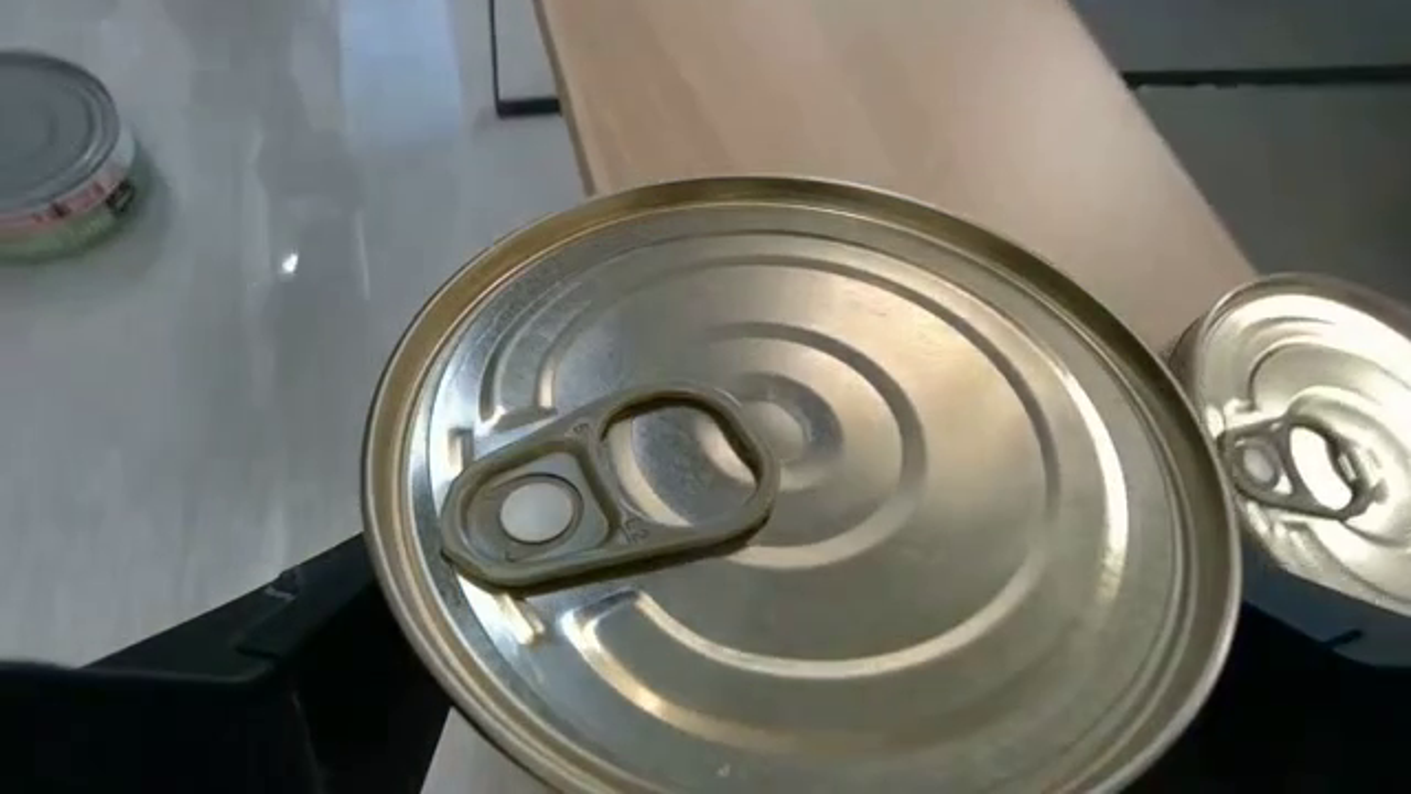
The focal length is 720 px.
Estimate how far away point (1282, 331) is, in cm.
16.5
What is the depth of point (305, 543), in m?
0.279
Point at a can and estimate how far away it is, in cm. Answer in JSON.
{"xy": [874, 583], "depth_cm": 7.4}
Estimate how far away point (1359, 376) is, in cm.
16.4
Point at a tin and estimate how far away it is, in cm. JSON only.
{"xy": [1290, 362], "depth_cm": 16.2}
